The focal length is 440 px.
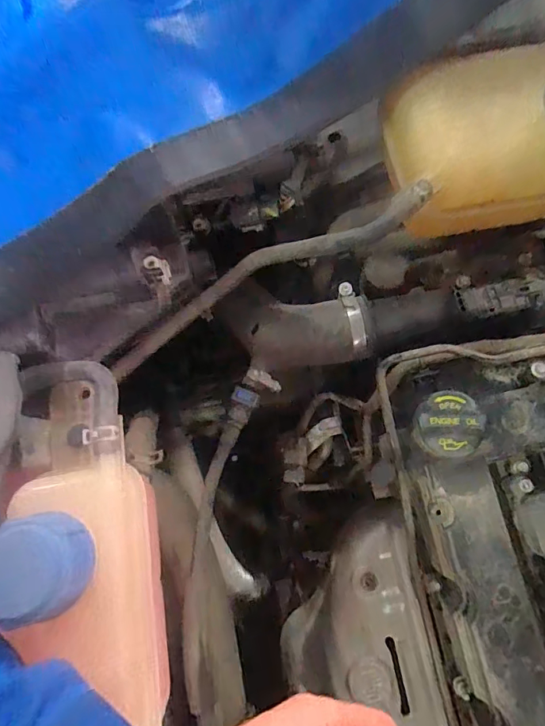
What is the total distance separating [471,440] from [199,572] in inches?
9.90

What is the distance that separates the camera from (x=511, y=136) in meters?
0.34

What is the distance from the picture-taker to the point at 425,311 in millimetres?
390

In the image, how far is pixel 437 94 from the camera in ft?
1.14

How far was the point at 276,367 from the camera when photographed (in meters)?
0.42

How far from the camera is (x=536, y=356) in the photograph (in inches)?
13.56

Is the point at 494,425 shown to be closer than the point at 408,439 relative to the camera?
Yes

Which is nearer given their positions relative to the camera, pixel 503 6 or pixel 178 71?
pixel 503 6

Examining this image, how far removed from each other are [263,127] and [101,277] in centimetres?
19.0

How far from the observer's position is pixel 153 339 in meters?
0.40

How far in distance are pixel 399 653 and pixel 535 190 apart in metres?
0.45

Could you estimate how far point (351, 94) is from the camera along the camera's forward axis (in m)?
0.37

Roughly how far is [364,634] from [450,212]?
0.43 m

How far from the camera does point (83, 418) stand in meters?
0.34

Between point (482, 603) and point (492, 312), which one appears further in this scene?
point (492, 312)

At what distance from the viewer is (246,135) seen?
38.3 cm

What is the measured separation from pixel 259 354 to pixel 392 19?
29.2cm

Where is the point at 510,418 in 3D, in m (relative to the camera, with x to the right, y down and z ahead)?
(0.199, 0.046, 0.350)

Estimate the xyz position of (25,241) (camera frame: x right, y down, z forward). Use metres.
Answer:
(-0.180, -0.090, 0.338)

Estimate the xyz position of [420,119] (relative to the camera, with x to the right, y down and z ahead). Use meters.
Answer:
(0.126, -0.207, 0.357)

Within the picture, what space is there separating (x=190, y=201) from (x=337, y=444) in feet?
1.09
